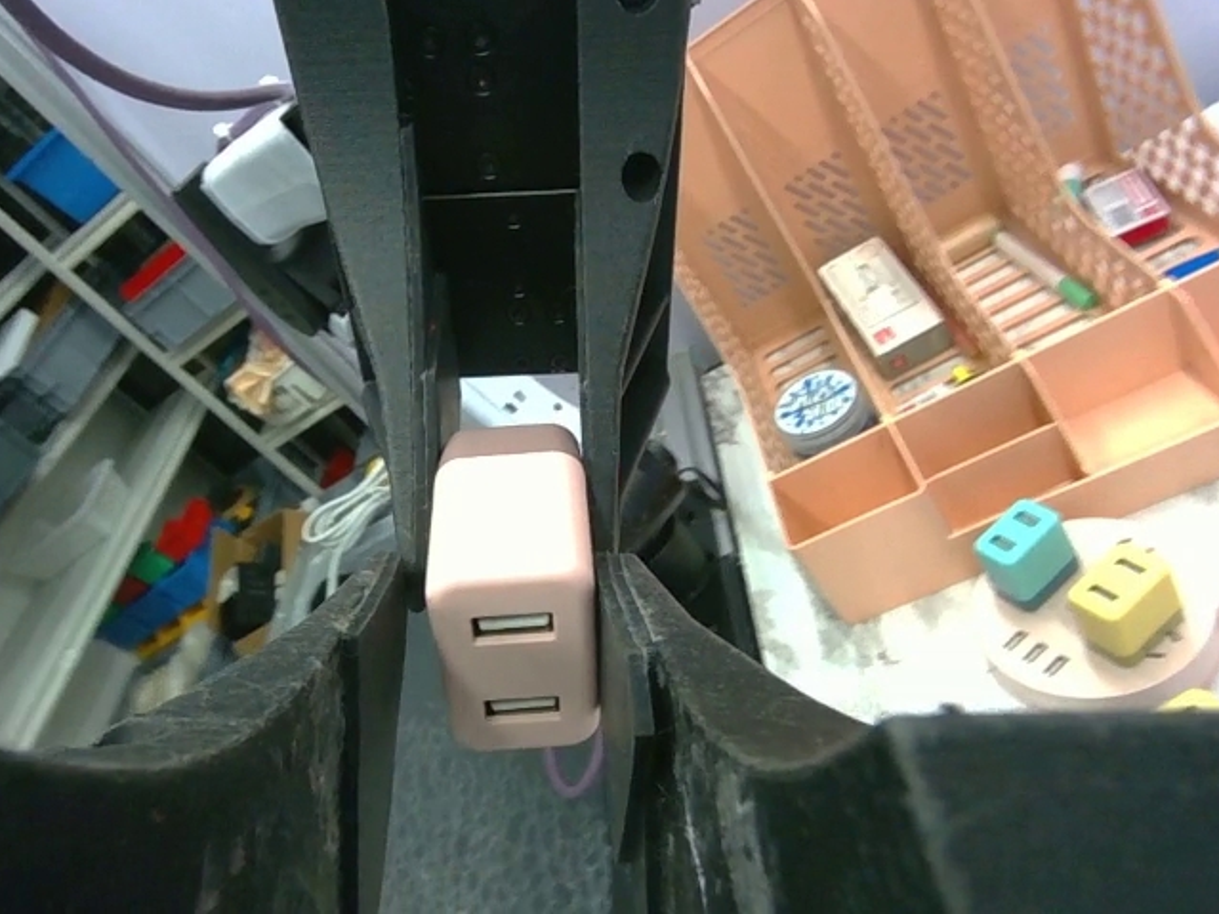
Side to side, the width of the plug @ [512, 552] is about 2.5 cm.
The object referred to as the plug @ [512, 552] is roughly 5.5 cm long.
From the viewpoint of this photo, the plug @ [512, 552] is 12.5 cm away.
